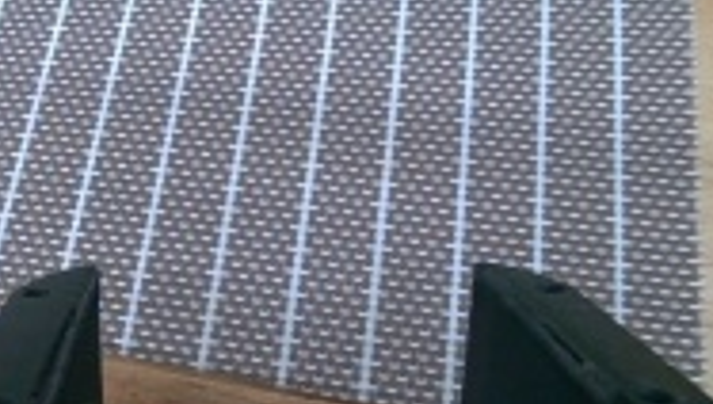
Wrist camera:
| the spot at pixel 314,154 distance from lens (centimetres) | 15 |
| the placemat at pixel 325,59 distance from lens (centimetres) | 15 |
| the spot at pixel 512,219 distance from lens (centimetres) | 14 |
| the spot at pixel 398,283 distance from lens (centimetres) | 14 |
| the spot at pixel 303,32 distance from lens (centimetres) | 16 |
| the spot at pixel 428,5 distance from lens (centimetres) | 16 |
